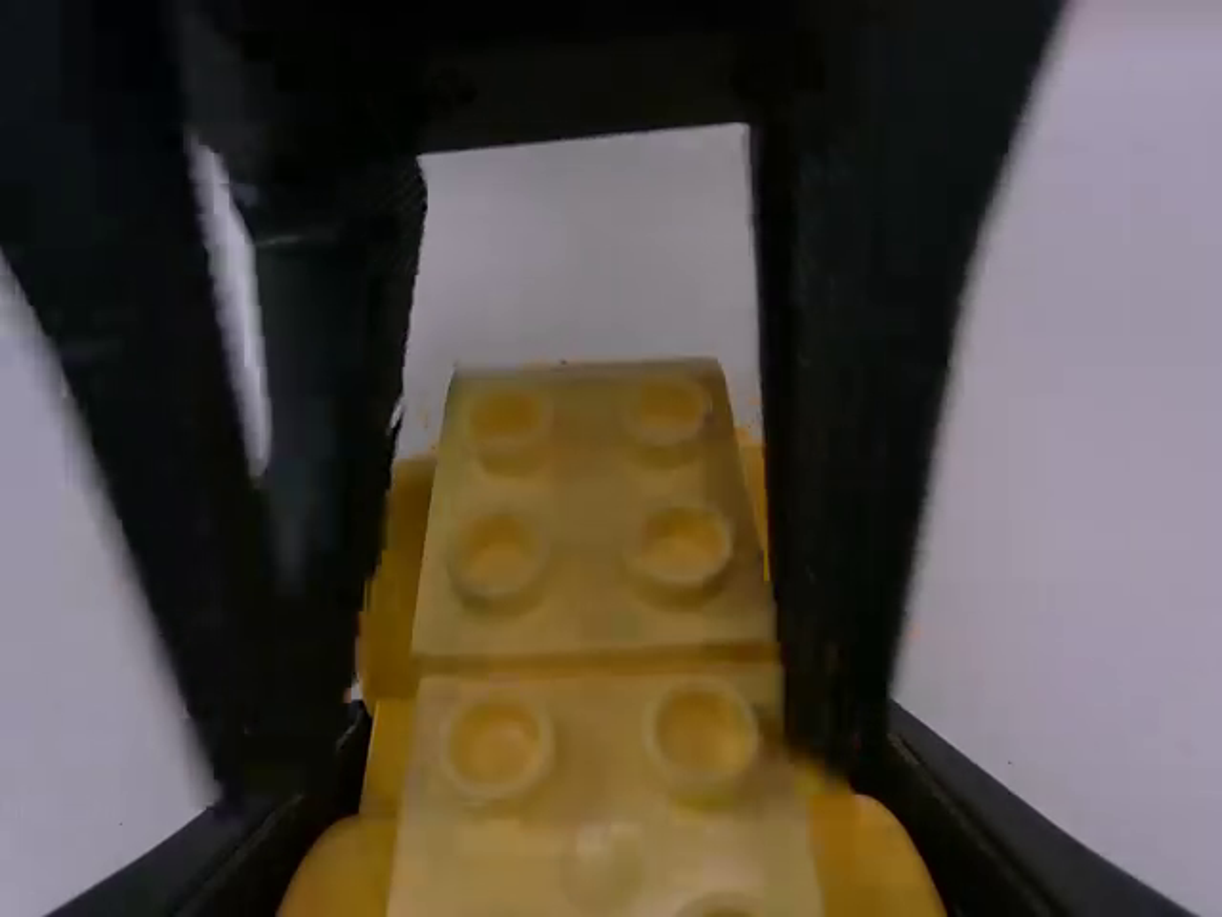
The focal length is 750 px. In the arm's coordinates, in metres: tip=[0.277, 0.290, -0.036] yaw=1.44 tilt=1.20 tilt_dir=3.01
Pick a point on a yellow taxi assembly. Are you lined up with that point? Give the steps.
Yellow taxi assembly: at (594, 575)
Spot straight below the gripper: (618, 742)
Gap right in the image ~ -0.001 m
Gap up in the image ~ 0.000 m
Image right, in the arm's axes = (cos(yaw), sin(yaw)) = (cos(1.44), sin(1.44)) = (0.130, 0.991)
Image up, in the arm's axes = (-sin(yaw), cos(yaw)) = (-0.991, 0.130)
Move = gap right * image right + gap up * image up = -0.001 * (0.130, 0.991) + 0.000 * (-0.991, 0.130) = (0.000, -0.001) m
Goal = tip + move = (0.277, 0.290) + (0.000, -0.001) = (0.277, 0.289) m
Distance to move = sqrt(0.000**2 + (-0.001)**2) = 0.001 m
Lined up (within 0.02 m)? 0.001 < 0.02, so yes
